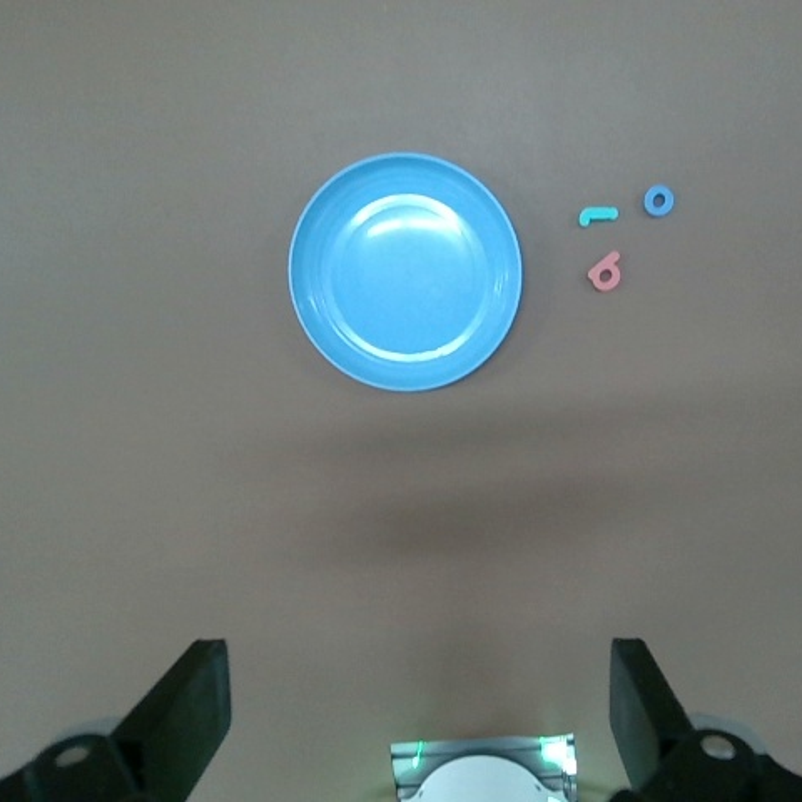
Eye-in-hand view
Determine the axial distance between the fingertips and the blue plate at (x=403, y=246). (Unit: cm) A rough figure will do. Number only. 41
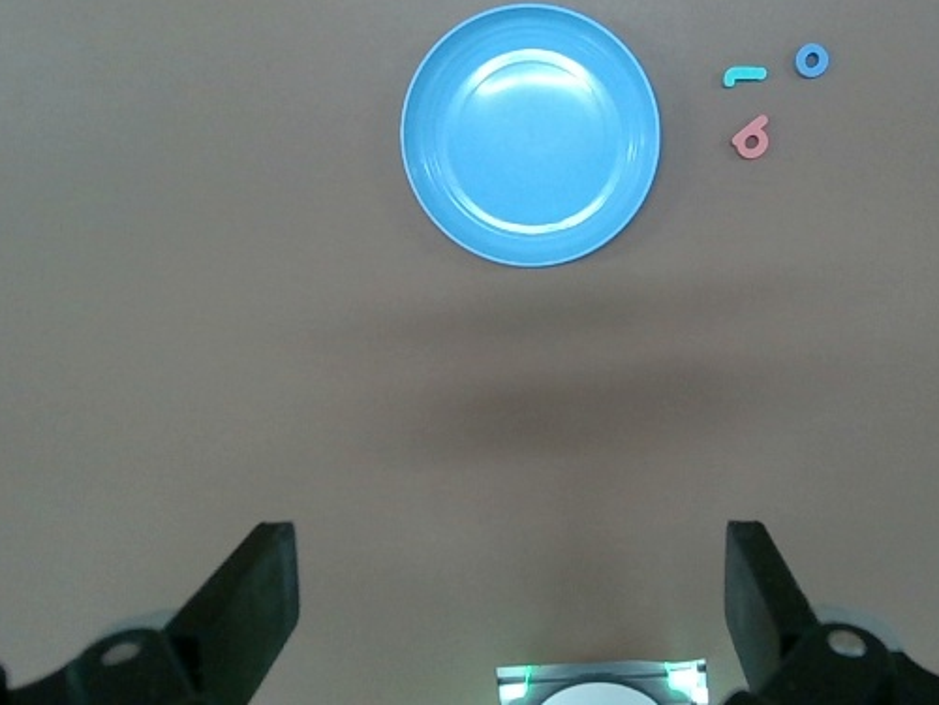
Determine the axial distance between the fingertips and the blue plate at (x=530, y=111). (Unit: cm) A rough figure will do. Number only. 42
